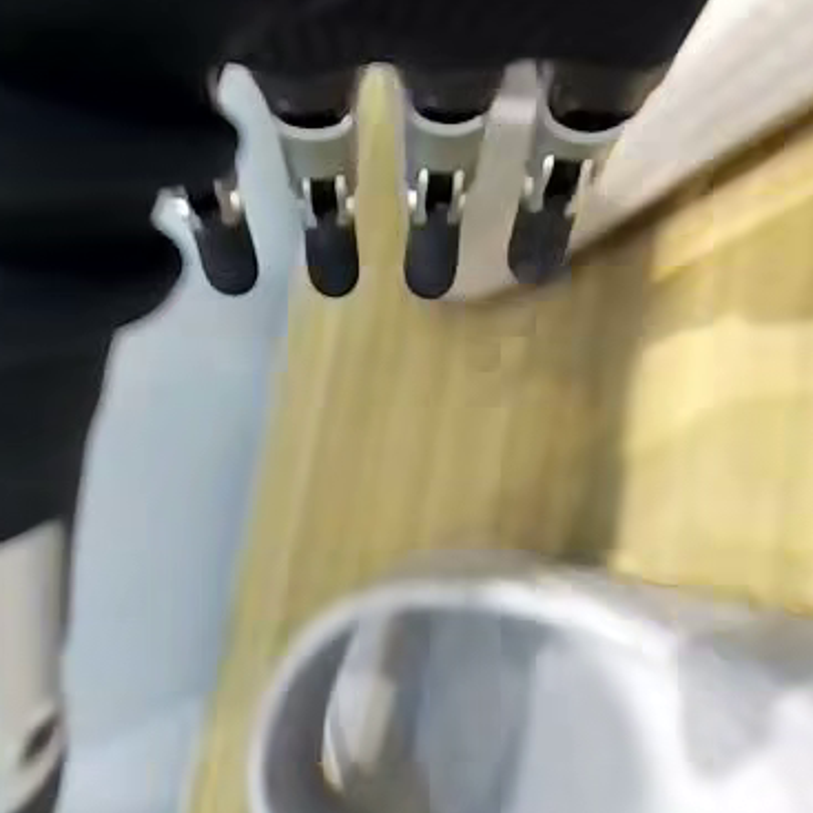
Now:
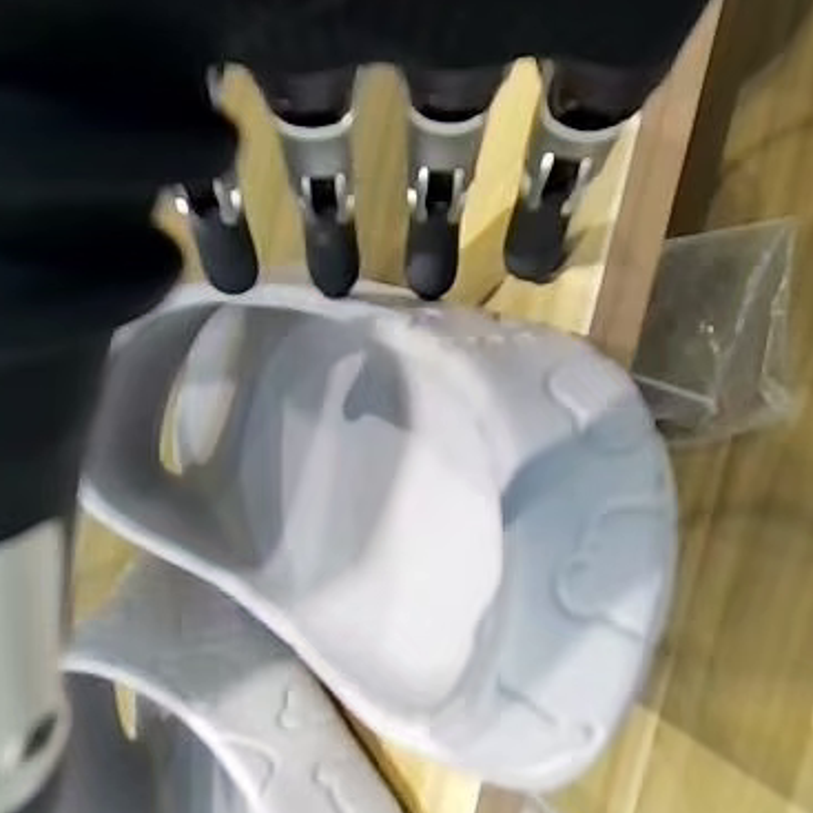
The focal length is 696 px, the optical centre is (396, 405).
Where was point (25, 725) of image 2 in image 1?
on the gripper
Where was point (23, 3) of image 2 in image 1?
on the gripper
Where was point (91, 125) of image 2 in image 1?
on the gripper
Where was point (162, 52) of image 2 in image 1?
on the gripper
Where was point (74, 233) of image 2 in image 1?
on the gripper
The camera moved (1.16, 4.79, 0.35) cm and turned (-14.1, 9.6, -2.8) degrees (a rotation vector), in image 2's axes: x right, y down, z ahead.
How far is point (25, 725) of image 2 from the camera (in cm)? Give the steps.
In image 1: it moves with the camera, so can't triangulate
Estimated depth: about 7.3 cm
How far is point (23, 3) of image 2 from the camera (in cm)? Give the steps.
In image 1: it moves with the camera, so can't triangulate
Estimated depth: about 4.4 cm
